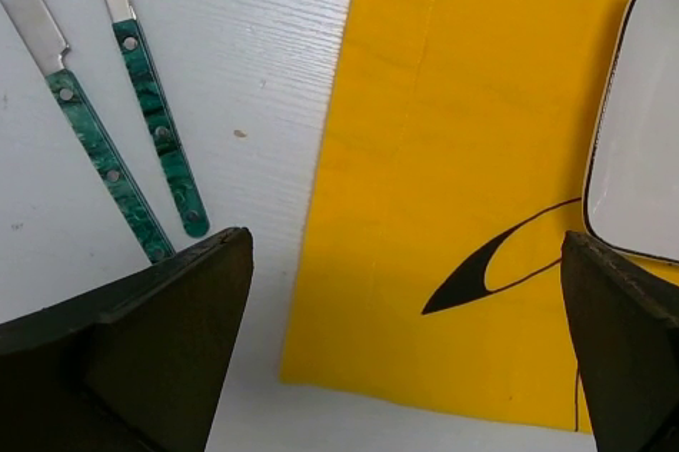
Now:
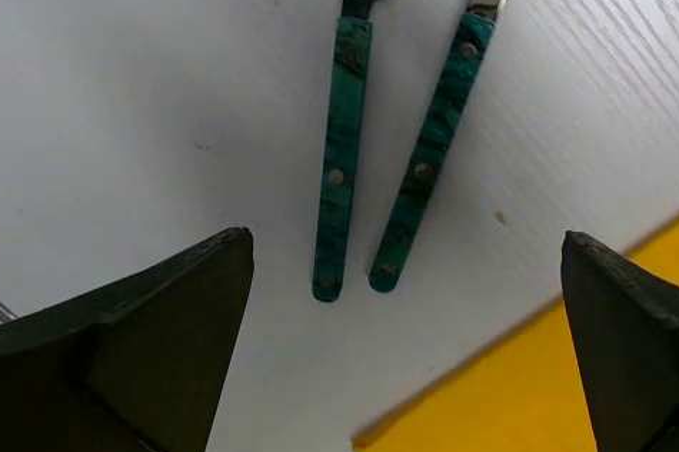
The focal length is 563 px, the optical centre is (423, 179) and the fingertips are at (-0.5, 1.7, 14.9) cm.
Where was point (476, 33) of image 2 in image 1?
[127, 29]
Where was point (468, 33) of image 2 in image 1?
[122, 33]
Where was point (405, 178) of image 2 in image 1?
[155, 144]
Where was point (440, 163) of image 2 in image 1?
[169, 120]
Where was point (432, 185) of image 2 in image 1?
[175, 137]
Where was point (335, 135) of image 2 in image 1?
[93, 149]
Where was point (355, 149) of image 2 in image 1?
[111, 149]
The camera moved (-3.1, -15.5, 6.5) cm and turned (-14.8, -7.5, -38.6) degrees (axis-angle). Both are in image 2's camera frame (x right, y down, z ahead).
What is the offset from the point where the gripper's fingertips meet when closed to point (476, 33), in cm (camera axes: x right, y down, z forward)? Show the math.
Match in image 1: (127, 29)
Lens distortion: small
Without the rotation = (127, 29) rotated by (14.8, 7.5, 38.6) degrees = (395, -272)
Disparity in y = -272 - 33 = -305 px
Pixels from centre = -272 - 179 = -451 px
Depth = (focal length × move down - pixels from centre × move ahead) / disparity = (563 × (-15.5) - (-451) × 6.5) / (-305) = (-8726.5 - (-2931.5)) / (-305) = -5795 / (-305) = 19.0 cm
Right of the camera = (x - centre x) × depth / focal length = (476 - 423) × 19.0 / 563 = 1.8 cm
Down from the camera = (y - centre y) × depth / focal length = (33 - 179) × 19.0 / 563 = -4.9 cm
Offset = (right, down, depth) - fingertips = (1.8, -4.9, 19.0) - (-0.5, 1.7, 14.9) = (2.3, -6.6, 4.1) cm
Between the fingers? no
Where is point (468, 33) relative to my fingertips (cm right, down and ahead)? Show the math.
Match in image 1: (122, 33)
Lens distortion: small
Without the rotation = (122, 33) rotated by (14.8, 7.5, 38.6) degrees = (388, -271)
Disparity in y = -271 - 33 = -304 px
Pixels from centre = -271 - 179 = -450 px
Depth = (focal length × move down - pixels from centre × move ahead) / disparity = (563 × (-15.5) - (-450) × 6.5) / (-304) = (-8726.5 - (-2925)) / (-304) = -5801.5 / (-304) = 19.1 cm
Right of the camera = (x - centre x) × depth / focal length = (468 - 423) × 19.1 / 563 = 1.5 cm
Down from the camera = (y - centre y) × depth / focal length = (33 - 179) × 19.1 / 563 = -5.0 cm
Offset = (right, down, depth) - fingertips = (1.5, -5.0, 19.1) - (-0.5, 1.7, 14.9) = (2.0, -6.7, 4.2) cm
Between the fingers? no
